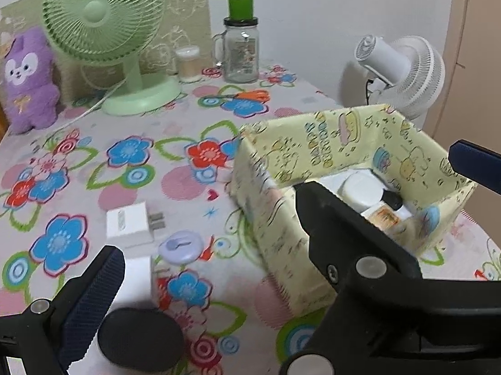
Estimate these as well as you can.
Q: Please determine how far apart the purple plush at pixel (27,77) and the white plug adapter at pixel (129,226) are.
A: 43.1 cm.
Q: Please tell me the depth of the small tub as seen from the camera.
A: 58.0 cm.
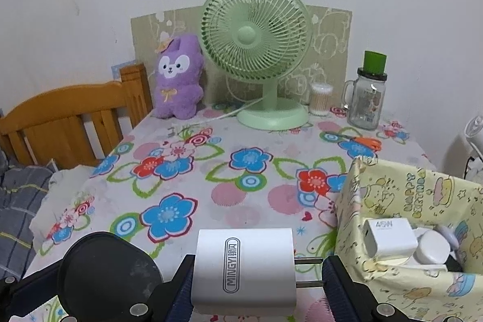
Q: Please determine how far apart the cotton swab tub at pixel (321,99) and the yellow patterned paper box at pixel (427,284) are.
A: 52.6 cm.
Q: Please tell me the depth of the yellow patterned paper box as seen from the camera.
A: 15.4 cm.
